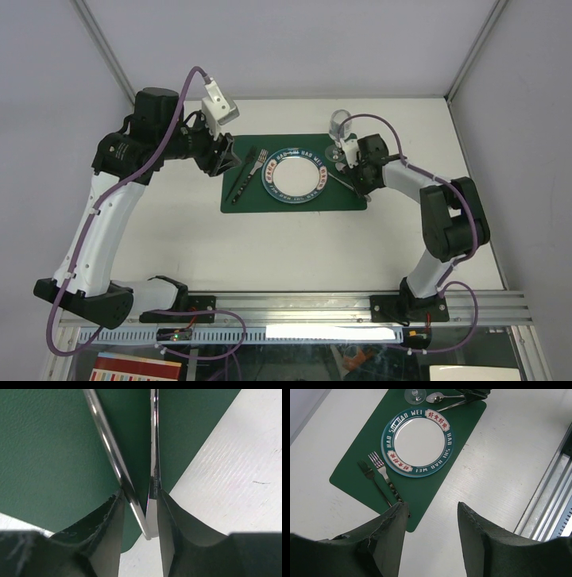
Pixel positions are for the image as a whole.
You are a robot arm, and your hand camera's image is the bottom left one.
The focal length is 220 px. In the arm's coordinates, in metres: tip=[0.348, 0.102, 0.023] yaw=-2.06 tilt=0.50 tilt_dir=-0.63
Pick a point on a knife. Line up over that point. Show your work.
Knife: pixel (96, 413)
Going straight down, the gripper lands at: (139, 489)
Offset right in the image ≈ -0.026 m
Offset up in the image ≈ 0.053 m
Image right, in the arm's axes = (cos(yaw), sin(yaw)) = (cos(-2.06), sin(-2.06)) = (-0.470, -0.883)
Image up, in the arm's axes = (-sin(yaw), cos(yaw)) = (0.883, -0.470)
Move = offset right * image right + offset up * image up = -0.026 * (-0.470, -0.883) + 0.053 * (0.883, -0.470) = (0.059, -0.002) m
New position = tip + move = (0.348, 0.102) + (0.059, -0.002) = (0.407, 0.100) m
Distance to move = sqrt(0.059^2 + (-0.002)^2) = 0.059 m
Lined up to begin with (within 0.02 m)? 0.059 >= 0.02, so no
